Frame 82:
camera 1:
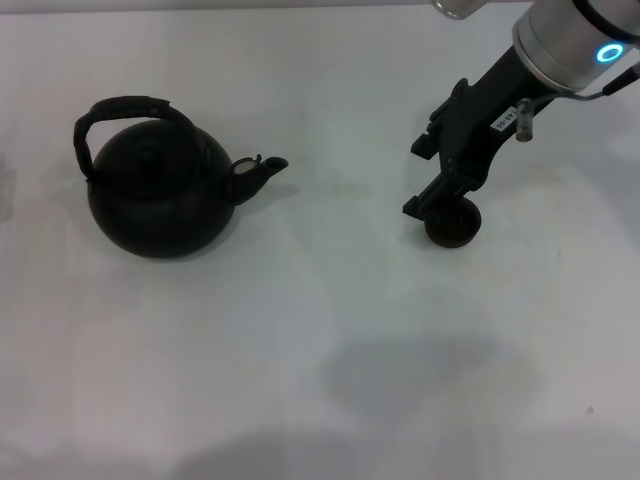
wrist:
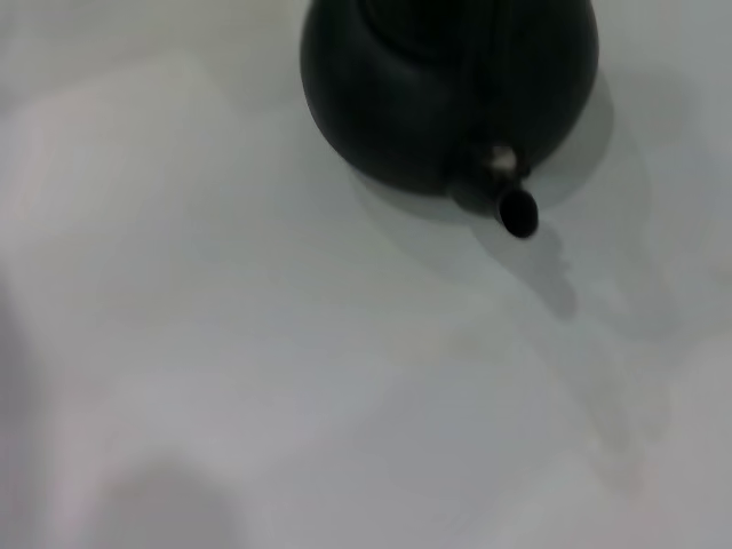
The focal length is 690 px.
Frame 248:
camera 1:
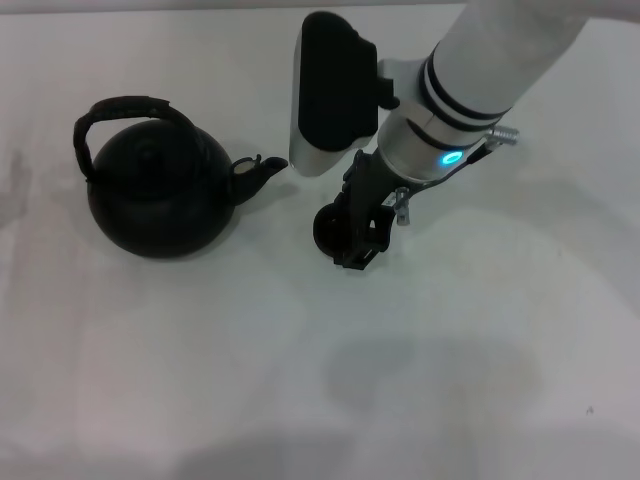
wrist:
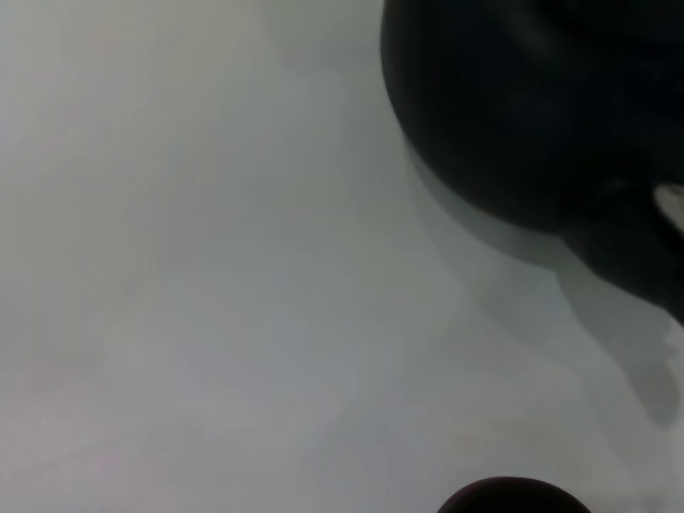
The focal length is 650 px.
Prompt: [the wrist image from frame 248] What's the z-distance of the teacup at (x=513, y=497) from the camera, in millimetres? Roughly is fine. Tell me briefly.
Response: Depth: 209mm.

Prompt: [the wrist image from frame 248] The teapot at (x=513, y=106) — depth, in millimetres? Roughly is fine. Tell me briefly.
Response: Around 176mm.

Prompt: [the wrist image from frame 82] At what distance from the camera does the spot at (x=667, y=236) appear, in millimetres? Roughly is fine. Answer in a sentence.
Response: The camera is 332mm from the spot at (x=667, y=236).

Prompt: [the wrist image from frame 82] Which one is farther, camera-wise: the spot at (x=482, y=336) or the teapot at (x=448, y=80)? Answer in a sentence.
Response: My answer is the spot at (x=482, y=336).

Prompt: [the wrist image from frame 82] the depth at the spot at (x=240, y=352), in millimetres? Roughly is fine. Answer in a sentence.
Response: I'd estimate 322mm.

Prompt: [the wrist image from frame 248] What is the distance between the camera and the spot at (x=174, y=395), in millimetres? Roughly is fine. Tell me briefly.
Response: Estimated at 218mm.

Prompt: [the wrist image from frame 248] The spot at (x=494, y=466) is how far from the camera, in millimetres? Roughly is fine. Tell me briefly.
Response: Close to 217mm.

